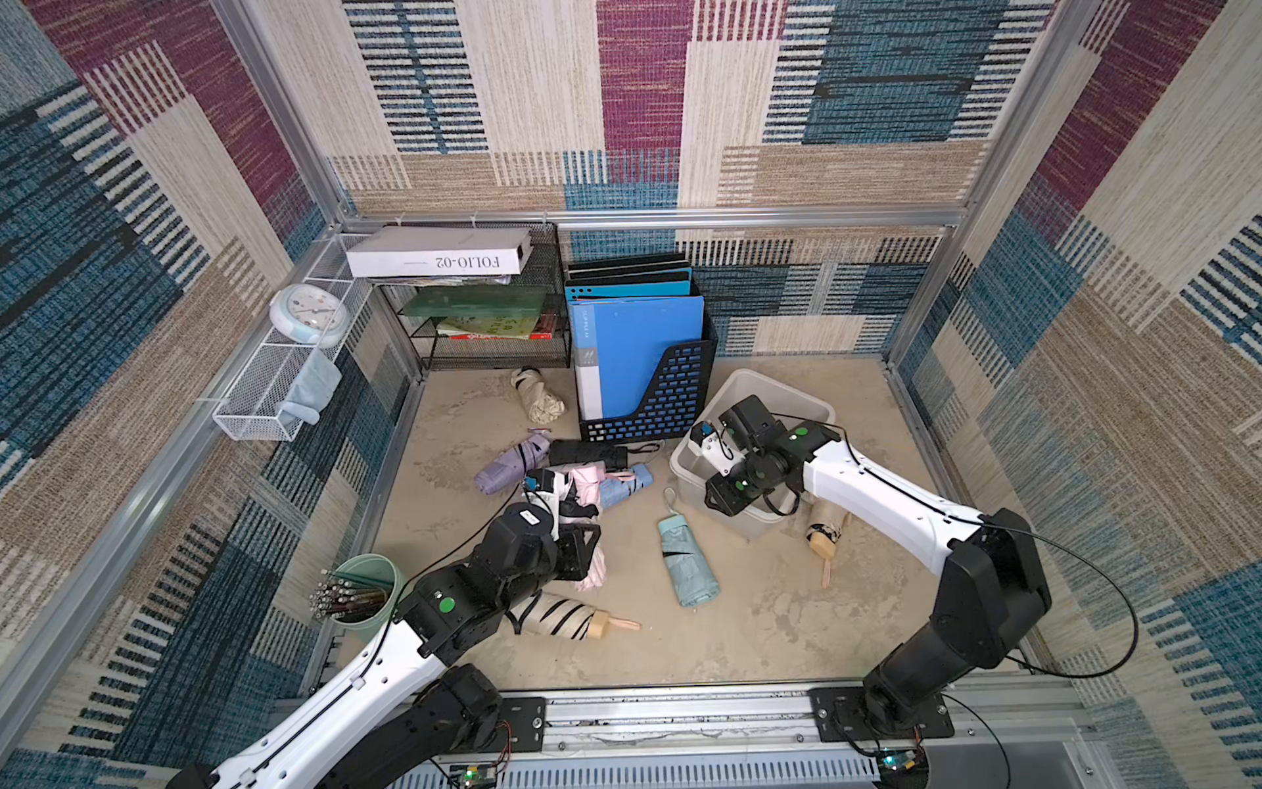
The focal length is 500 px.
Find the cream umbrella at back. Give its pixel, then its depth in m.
(543, 406), 1.071 m
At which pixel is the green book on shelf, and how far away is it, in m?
(520, 302), 1.024 m
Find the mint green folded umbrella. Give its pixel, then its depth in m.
(695, 580), 0.861 m
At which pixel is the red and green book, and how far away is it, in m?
(519, 327), 1.025 m
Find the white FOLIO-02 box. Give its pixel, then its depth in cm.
(504, 248), 80.3 cm
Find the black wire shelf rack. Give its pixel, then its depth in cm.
(472, 300), 98.9 cm
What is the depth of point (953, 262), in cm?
102.7
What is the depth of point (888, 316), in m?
1.19
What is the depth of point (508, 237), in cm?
87.2
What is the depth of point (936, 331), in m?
1.10
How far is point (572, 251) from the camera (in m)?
1.04
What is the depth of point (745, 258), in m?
1.06
